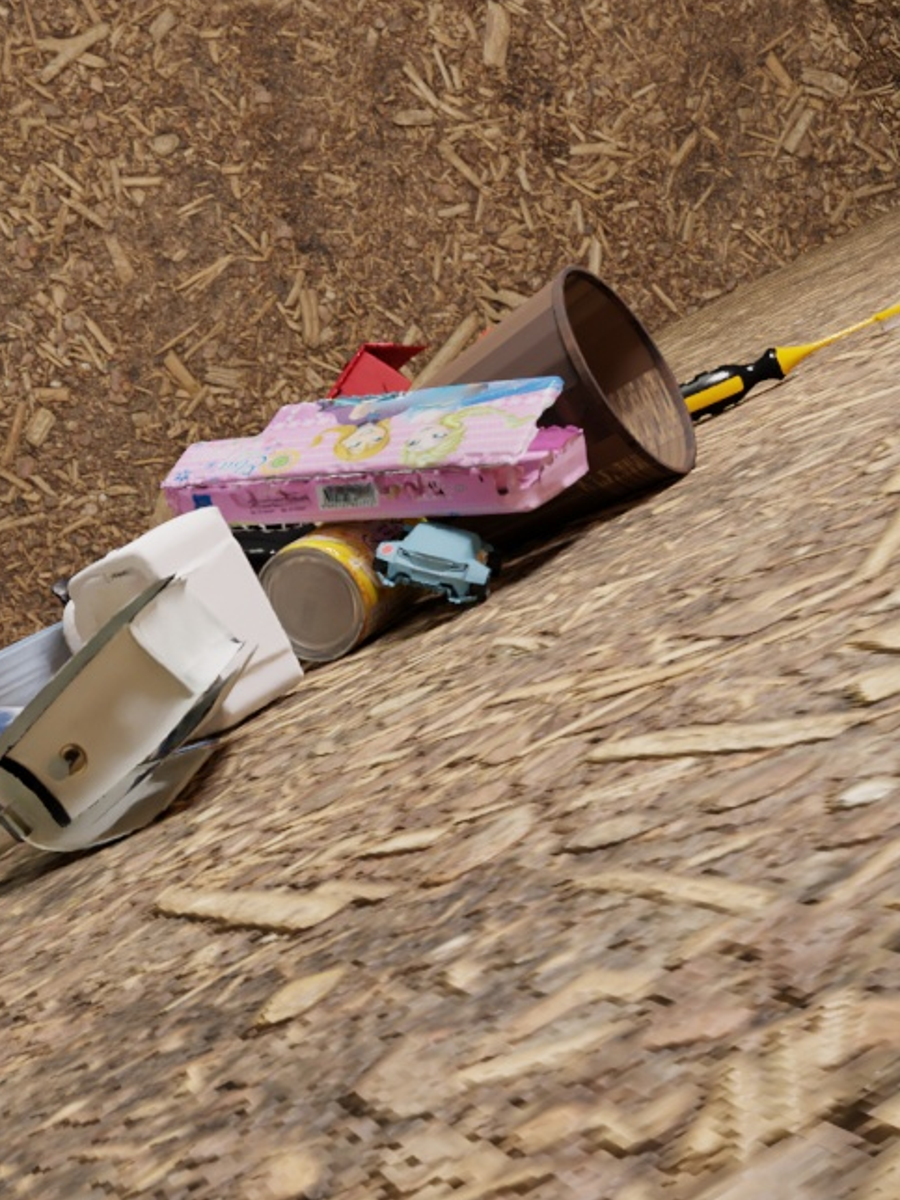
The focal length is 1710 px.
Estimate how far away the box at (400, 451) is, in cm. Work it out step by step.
Edge pixels: (162, 483), (586, 446)
Real size ≈ 23.3 cm
Size in pixels = √((586 − 162)² + (483 − 446)²) = 426 px
Distance from the camera = focal length × real size ÷ size in pixels = 1710 × 23.3 ÷ 426 = 93.5 cm
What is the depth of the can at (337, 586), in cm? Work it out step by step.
Edge pixels: (265, 593), (399, 529)
Real size ≈ 8.3 cm
Size in pixels = √((399 − 265)² + (593 − 529)²) = 148 px
Distance from the camera = focal length × real size ÷ size in pixels = 1710 × 8.3 ÷ 148 = 95.9 cm
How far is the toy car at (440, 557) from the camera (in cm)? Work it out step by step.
Edge pixels: (376, 547), (491, 577)
Real size ≈ 6.2 cm
Size in pixels = √((491 − 376)² + (577 − 547)²) = 119 px
Distance from the camera = focal length × real size ÷ size in pixels = 1710 × 6.2 ÷ 119 = 89.1 cm
